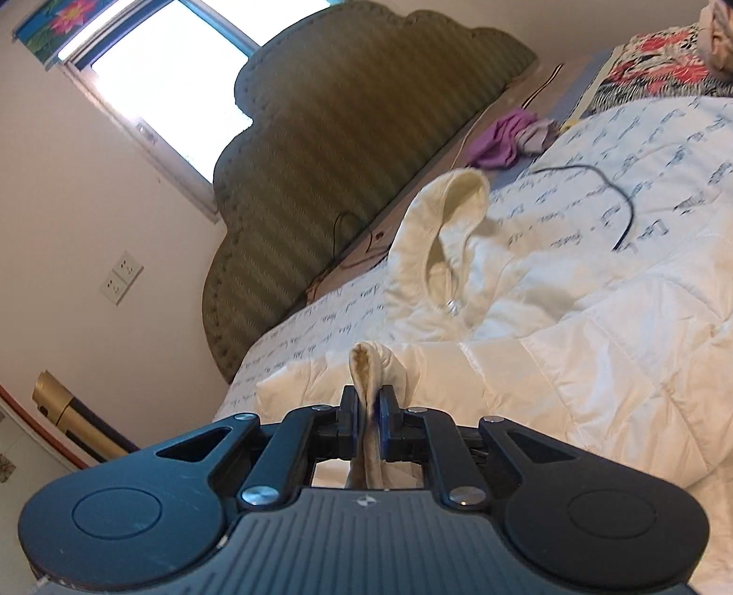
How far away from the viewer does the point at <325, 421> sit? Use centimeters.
9.5cm
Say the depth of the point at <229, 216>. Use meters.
1.060m
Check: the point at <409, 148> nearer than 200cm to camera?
yes
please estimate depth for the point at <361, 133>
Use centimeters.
116.6cm
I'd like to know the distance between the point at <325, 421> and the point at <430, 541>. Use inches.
2.2in
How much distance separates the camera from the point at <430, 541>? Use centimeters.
4.4cm
